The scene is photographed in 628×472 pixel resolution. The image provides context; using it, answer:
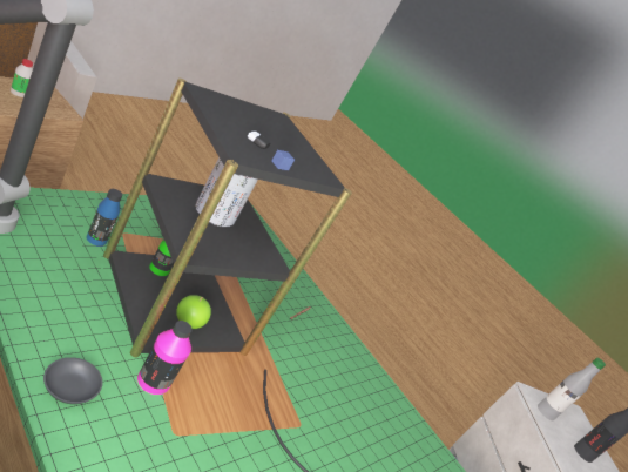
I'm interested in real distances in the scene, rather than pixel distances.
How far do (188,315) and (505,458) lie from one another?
1101mm

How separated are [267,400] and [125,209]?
0.485m

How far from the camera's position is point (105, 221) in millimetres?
1175

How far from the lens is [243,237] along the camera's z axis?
109.5 cm

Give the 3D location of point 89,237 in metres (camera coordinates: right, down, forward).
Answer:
(-0.492, 0.004, 1.199)

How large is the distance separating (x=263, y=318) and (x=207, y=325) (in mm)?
129

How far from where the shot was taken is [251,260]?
1046 mm

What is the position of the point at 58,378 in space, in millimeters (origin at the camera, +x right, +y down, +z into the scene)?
(-420, 234, 895)

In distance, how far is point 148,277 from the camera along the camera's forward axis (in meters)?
1.182

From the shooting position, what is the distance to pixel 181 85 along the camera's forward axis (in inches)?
39.47

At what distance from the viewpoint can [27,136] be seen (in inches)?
39.08

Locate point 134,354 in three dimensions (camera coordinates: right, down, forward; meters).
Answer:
(-0.332, 0.218, 1.011)

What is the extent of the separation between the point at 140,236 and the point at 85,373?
17.81 inches

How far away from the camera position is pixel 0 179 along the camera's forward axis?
3.390ft

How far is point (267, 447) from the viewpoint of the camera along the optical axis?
3.305 feet

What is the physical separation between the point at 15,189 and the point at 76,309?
0.262 m

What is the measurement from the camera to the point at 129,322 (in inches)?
41.70

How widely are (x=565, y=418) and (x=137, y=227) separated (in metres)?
1.376
